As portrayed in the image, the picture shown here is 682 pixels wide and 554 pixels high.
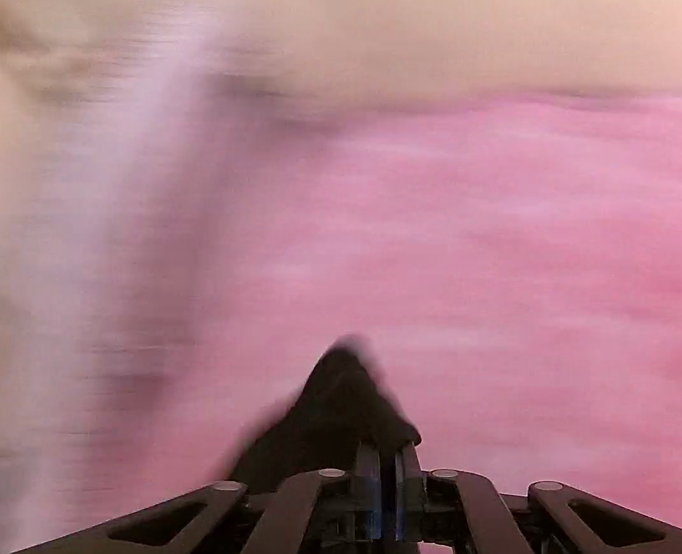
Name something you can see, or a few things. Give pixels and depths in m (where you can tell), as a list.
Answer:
- blanket (578, 280): 0.313 m
- black garment (343, 407)

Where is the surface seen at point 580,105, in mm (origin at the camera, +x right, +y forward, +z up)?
(237, 421, 183)

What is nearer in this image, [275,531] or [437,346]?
[275,531]

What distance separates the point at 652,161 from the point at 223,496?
409 millimetres

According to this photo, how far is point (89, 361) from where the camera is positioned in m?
0.490

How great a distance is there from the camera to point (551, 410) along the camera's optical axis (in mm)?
271

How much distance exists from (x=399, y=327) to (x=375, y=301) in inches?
1.69

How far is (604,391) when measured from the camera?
0.836 feet

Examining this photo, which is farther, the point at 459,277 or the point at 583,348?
the point at 459,277

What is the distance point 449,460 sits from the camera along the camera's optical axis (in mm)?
297

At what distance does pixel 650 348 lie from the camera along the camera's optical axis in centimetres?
24.9

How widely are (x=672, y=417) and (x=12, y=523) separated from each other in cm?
72.4

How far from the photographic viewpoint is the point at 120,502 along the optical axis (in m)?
0.497

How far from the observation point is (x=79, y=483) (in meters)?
0.477

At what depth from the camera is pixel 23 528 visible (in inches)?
17.83

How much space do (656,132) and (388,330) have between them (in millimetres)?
305

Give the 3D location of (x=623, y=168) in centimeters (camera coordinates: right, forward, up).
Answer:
(23.8, 35.1, 10.1)

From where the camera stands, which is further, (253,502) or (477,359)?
(477,359)
